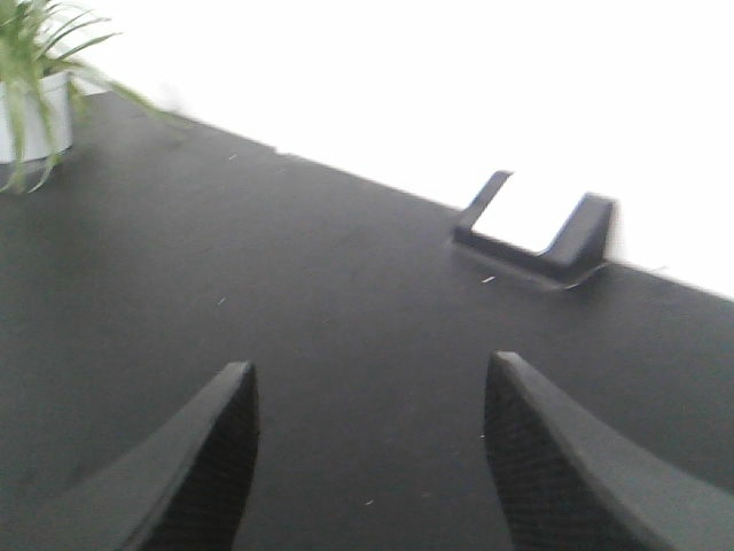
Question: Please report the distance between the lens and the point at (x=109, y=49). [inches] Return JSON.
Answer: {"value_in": 52.8}

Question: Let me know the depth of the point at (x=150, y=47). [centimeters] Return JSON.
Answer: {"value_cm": 121.0}

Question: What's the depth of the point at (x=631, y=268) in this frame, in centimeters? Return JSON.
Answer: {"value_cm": 60.2}

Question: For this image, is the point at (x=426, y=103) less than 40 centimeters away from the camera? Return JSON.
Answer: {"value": false}

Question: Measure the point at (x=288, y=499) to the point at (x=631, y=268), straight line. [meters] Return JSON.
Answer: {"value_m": 0.432}

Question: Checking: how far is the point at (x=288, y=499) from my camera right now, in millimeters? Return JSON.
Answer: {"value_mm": 359}

